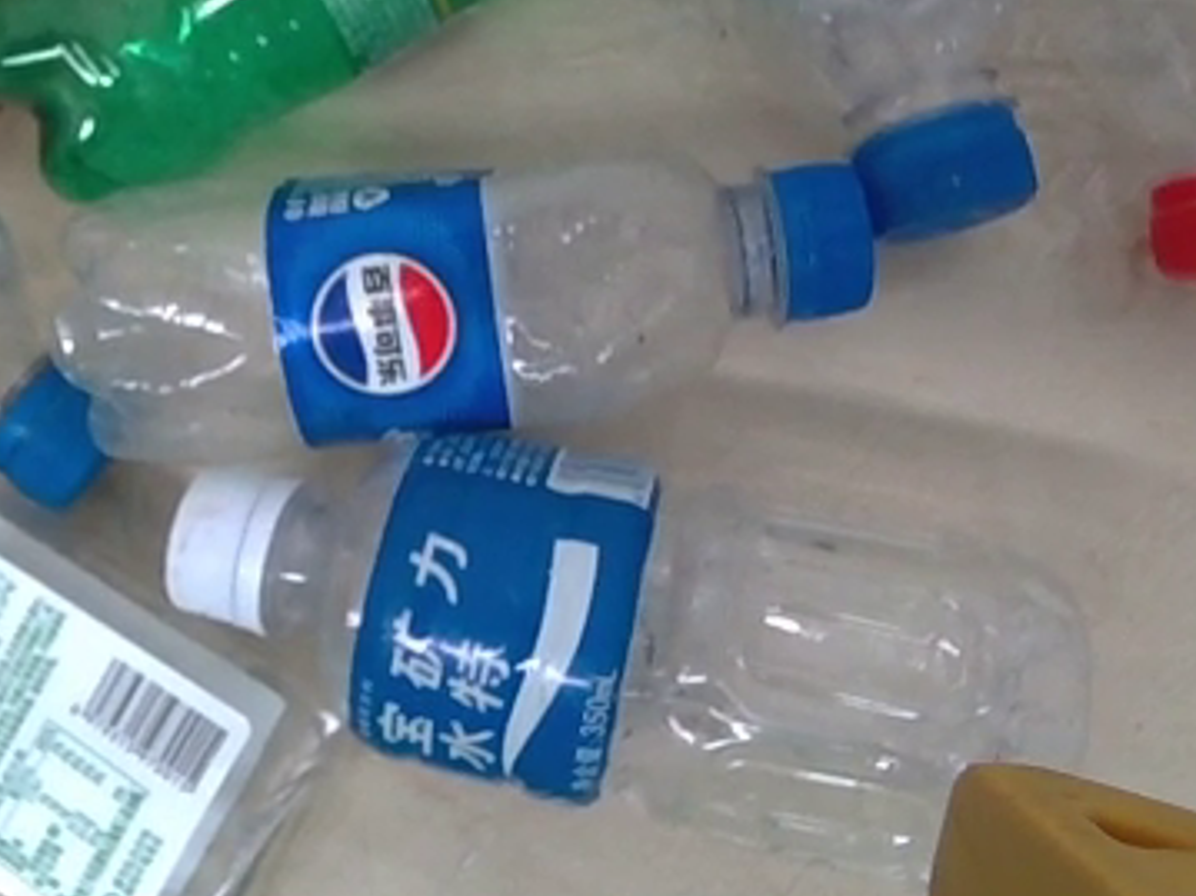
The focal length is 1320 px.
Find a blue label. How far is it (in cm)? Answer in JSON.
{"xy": [504, 591], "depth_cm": 22.1}
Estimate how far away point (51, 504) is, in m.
0.28
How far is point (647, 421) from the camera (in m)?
0.28
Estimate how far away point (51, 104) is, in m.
0.27
